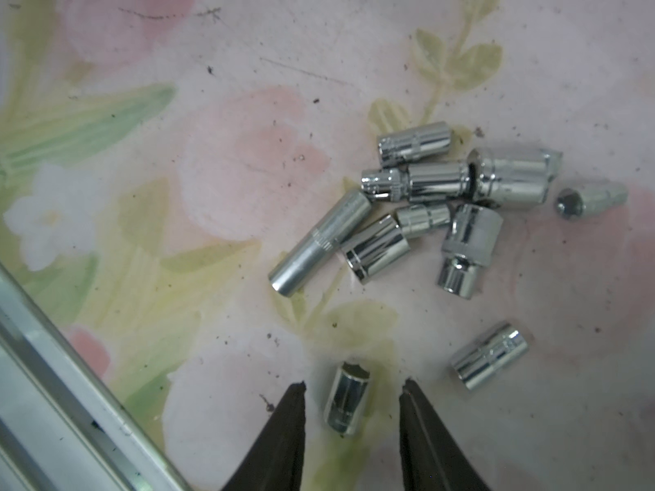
Operator: Camera distance of the point at (345, 132)? In centimeters, please. Just the number.
Robot: 11.2
Operator: Camera distance of the point at (385, 359)? In centimeters, please. Just the number.
Robot: 10.7
Operator: Camera distance of the point at (464, 370)? In centimeters, please. Just the number.
Robot: 9.4
Operator: Camera distance of the point at (511, 324)? In centimeters, please. Just the number.
Robot: 9.5
Operator: Camera distance of the point at (96, 417)? In centimeters, please. Just the number.
Robot: 12.5
Operator: Camera distance of the point at (260, 25)? In centimeters, please. Just the number.
Robot: 11.9
Operator: Between the point at (260, 25) and the point at (464, 370), how far is it? In centimeters, please. Just the number.
Robot: 15.2
